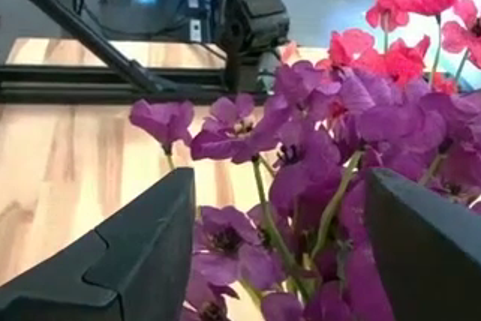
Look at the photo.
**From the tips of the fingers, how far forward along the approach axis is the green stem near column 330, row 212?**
3.5 cm in the pointing direction.

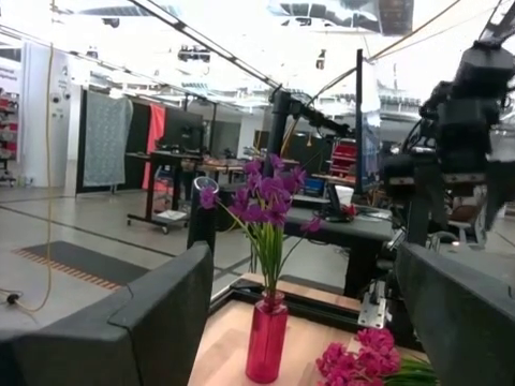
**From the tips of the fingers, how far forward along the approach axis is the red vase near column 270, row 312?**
33.2 cm in the pointing direction.

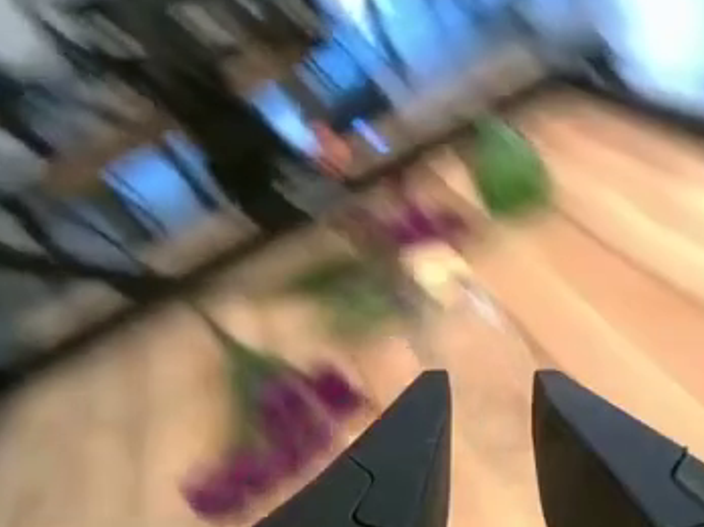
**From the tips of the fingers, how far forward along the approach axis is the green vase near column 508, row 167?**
37.8 cm in the pointing direction.

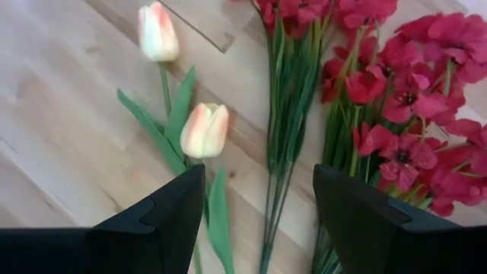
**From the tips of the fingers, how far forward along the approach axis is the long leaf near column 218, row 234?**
6.9 cm in the pointing direction.

